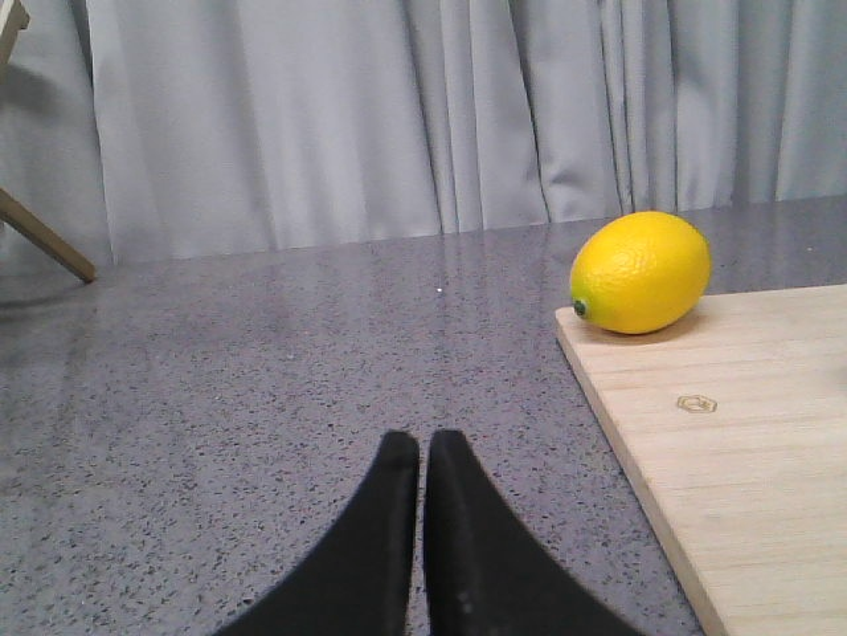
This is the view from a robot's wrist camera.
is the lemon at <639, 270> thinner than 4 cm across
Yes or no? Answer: no
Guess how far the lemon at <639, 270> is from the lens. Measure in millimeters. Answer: 350 mm
